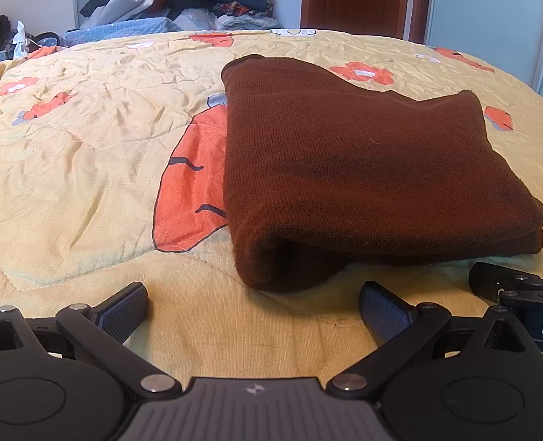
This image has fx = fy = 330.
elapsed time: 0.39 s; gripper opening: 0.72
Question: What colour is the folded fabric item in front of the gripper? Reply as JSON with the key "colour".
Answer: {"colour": "brown"}

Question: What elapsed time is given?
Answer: The elapsed time given is 0.39 s.

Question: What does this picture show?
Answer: A folded piece of clothing lies on a patterned bedspread, with black gripper parts at the bottom of the view.

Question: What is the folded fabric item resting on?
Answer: It is resting on a patterned bedspread.

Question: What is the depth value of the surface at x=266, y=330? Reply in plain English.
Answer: It's about 13.6cm away.

